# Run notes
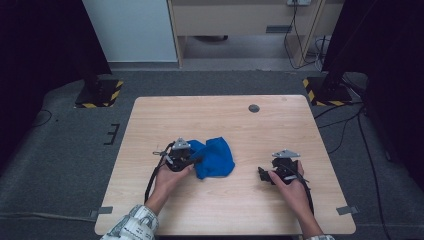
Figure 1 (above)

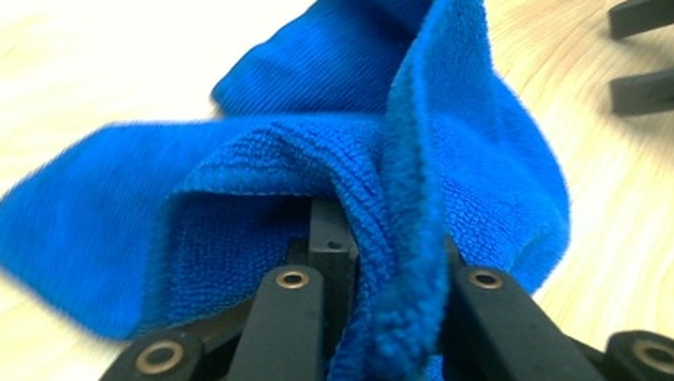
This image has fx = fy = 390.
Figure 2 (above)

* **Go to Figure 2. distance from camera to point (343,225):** 0.085 meters.
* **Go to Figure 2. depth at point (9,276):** 0.113 meters.
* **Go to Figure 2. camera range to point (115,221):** 0.116 meters.
